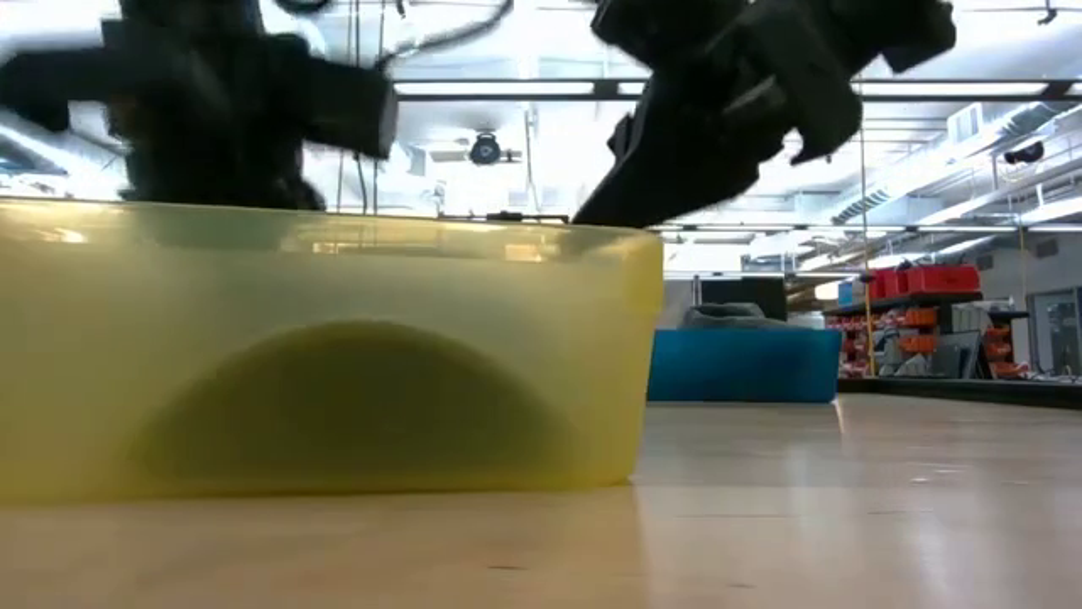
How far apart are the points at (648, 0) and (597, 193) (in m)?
0.085
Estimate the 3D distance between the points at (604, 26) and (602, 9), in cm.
1.6
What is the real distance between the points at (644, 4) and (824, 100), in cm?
9.9
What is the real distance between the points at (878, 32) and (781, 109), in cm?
12.0
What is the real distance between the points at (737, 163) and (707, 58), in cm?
4.9
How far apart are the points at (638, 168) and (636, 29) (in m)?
0.068
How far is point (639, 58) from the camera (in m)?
0.286
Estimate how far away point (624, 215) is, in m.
0.257
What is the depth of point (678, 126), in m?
0.232
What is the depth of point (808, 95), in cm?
17.9
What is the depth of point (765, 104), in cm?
19.7
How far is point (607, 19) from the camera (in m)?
0.268
